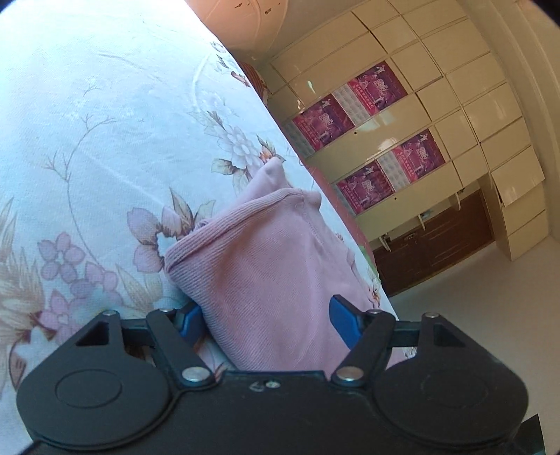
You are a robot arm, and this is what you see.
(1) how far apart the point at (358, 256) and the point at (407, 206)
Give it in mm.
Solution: 2282 millimeters
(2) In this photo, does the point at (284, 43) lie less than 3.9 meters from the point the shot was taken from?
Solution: yep
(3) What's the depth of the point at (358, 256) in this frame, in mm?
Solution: 468 millimeters
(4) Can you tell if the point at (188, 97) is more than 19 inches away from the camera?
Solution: nope
